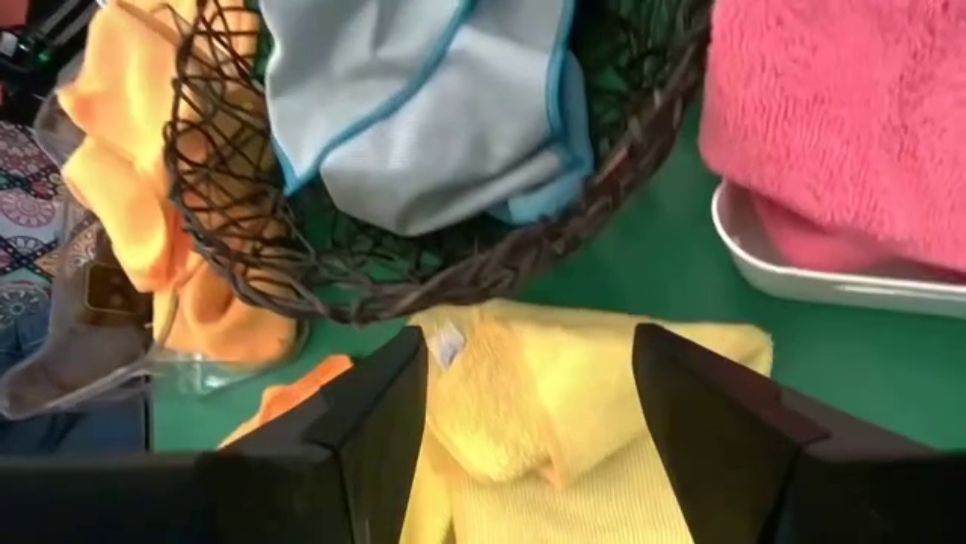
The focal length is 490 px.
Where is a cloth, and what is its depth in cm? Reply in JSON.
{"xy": [427, 150], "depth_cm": 24.3}
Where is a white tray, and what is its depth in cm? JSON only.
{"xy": [903, 287], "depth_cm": 14.8}
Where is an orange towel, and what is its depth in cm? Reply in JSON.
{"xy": [118, 97], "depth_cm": 31.0}
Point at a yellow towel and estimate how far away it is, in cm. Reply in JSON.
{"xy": [541, 470], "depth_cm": 23.0}
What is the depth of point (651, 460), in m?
0.22
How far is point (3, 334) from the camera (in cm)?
53.0
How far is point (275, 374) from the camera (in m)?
0.35
